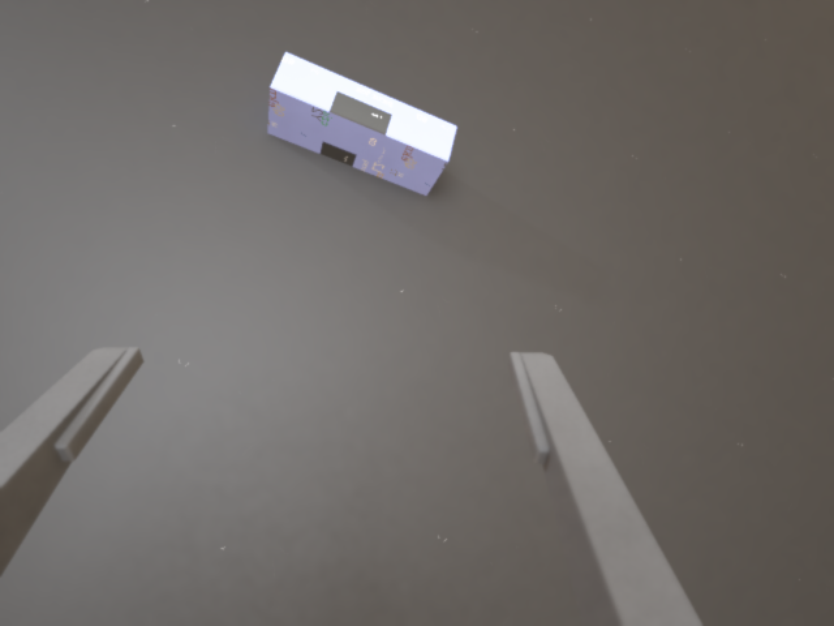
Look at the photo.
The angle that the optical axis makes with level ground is 65 deg.
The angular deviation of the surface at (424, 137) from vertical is 90 deg.
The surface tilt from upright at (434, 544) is 90 deg.
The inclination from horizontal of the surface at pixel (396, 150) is 90 deg.
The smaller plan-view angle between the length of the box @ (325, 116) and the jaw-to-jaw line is 13 deg.
